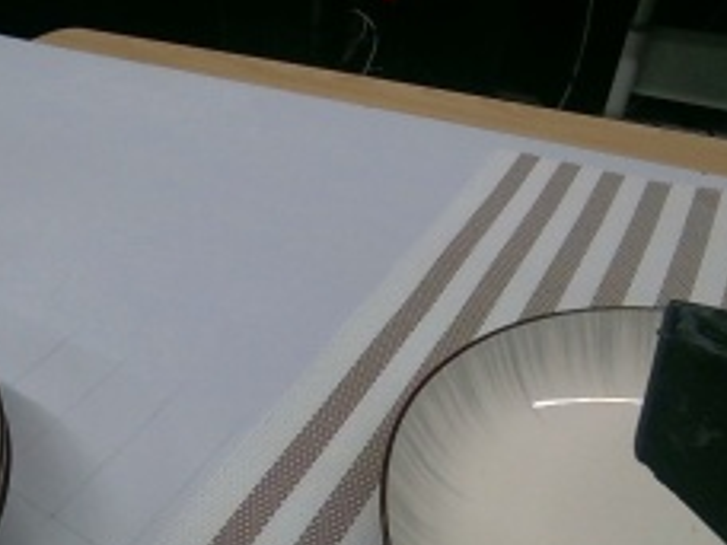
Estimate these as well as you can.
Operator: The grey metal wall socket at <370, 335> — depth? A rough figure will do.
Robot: I can't see the grey metal wall socket here.
